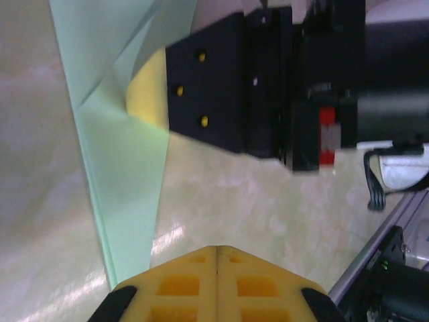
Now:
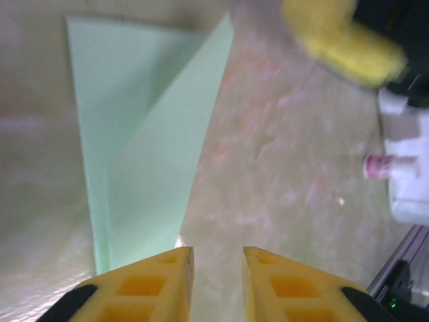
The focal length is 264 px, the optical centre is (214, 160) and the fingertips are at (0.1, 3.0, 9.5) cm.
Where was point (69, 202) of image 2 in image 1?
[41, 163]
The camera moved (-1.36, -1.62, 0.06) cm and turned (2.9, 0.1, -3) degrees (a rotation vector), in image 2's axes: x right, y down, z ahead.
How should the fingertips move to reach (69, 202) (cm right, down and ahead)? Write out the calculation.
Match in image 1: (41, 163)
Lens distortion: small
Corrected for the turn = (41, 163) rotated by (-2.9, -0.1, 3) degrees = (40, 167)
Shift in y = 167 − 202 = -35 px
Pixels from centre = 167 − 160 = 7 px
Depth = (focal length × move down − pixels from centre × move ahead) / shift = (264 × (-1.62) − 7 × 0.06) / (-35) = (-427.68 − 0.42) / (-35) = -428.1 / (-35) = 12.2 cm
Right of the camera = (x − centre x) × depth / focal length = (69 − 214) × 12.2 / 264 = -6.7 cm
Down from the camera = (y − centre y) × depth / focal length = (202 − 160) × 12.2 / 264 = 1.9 cm
From the fingertips = (right, down, depth) − fingertips = (-6.7, 1.9, 12.2) − (0.1, 3.0, 9.5) = (-6.8, -1.1, 2.7) cm
Between the fingers? no
